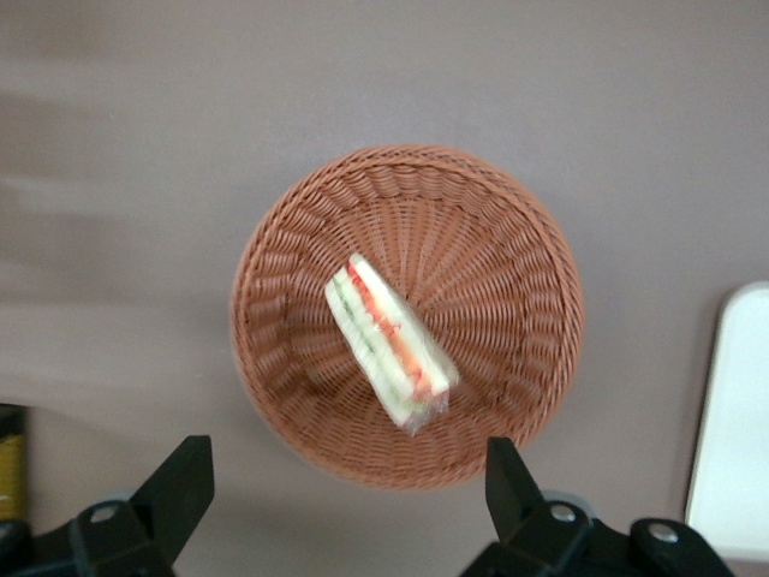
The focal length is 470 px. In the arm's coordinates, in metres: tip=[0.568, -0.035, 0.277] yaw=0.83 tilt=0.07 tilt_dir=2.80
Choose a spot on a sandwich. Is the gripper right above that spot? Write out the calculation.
Sandwich: at (387, 339)
Where the gripper would land: (377, 339)
Error right in the picture ≈ 0.008 m
Error up in the picture ≈ 0.000 m
Picture right, in the arm's axes = (cos(yaw), sin(yaw)) = (cos(0.83), sin(0.83)) = (0.675, 0.738)
Picture up, in the arm's axes = (-sin(yaw), cos(yaw)) = (-0.738, 0.675)
Move = error right × picture right + error up × picture up = 0.008 × (0.675, 0.738) + 0.000 × (-0.738, 0.675) = (0.005, 0.006) m
New position = tip + move = (0.568, -0.035) + (0.005, 0.006) = (0.573, -0.029) m
Distance to move = √(0.005² + 0.006²) = 0.008 m
Lined up (within 0.02 m)? 0.008 < 0.02, so yes
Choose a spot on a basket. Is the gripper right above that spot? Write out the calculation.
Basket: at (505, 239)
Where the gripper would land: (377, 339)
Error right in the picture ≈ 0.111 m
Error up in the picture ≈ 0.076 m
Picture right, in the arm's axes = (cos(yaw), sin(yaw)) = (cos(0.83), sin(0.83)) = (0.675, 0.738)
Picture up, in the arm's axes = (-sin(yaw), cos(yaw)) = (-0.738, 0.675)
Move = error right × picture right + error up × picture up = 0.111 × (0.675, 0.738) + 0.076 × (-0.738, 0.675) = (0.019, 0.133) m
New position = tip + move = (0.568, -0.035) + (0.019, 0.133) = (0.587, 0.098) m
Distance to move = √(0.019² + 0.133²) = 0.134 m
Lined up (within 0.02 m)? 0.134 ≥ 0.02, so no
